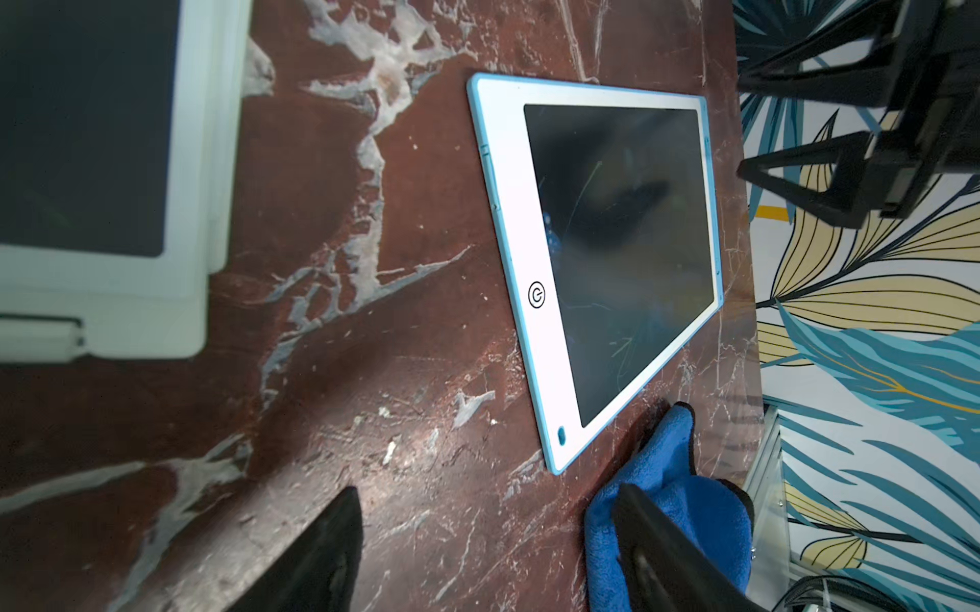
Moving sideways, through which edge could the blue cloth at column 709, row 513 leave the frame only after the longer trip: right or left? left
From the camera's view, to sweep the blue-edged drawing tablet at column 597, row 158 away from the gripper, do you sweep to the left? no
